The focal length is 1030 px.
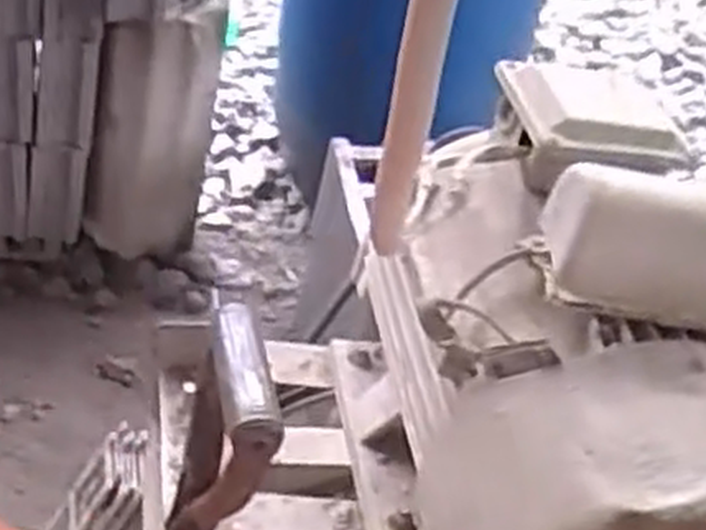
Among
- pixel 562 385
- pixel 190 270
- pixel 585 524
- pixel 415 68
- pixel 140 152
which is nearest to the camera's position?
pixel 415 68

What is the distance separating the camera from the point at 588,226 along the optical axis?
70.1cm

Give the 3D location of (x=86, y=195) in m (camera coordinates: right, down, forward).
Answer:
(-0.517, -0.136, 1.947)

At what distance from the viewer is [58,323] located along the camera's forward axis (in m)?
1.971

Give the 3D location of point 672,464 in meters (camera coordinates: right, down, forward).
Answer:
(0.175, 0.111, 0.631)

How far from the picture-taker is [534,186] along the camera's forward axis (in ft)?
2.646

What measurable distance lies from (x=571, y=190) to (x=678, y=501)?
21.7 cm

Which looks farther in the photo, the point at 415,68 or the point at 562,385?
the point at 562,385

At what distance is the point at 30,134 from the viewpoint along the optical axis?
175.8 cm

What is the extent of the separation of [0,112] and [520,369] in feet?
4.200

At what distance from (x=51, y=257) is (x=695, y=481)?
1.605 meters

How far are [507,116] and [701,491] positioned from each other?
346mm

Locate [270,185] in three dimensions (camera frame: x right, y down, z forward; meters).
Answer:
(-0.197, -0.189, 2.427)

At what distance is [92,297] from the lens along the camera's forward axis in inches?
79.17

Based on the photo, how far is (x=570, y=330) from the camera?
716 mm

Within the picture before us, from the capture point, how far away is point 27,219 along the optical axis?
1.861 metres

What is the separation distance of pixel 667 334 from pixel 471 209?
0.611 ft

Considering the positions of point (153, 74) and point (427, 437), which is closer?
point (427, 437)

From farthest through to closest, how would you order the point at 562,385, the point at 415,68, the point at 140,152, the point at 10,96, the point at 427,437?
the point at 140,152, the point at 10,96, the point at 427,437, the point at 562,385, the point at 415,68

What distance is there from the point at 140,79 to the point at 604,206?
123.9 cm

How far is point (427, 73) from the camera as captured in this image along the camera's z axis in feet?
1.764

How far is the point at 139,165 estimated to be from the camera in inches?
75.01

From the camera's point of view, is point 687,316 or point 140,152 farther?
point 140,152
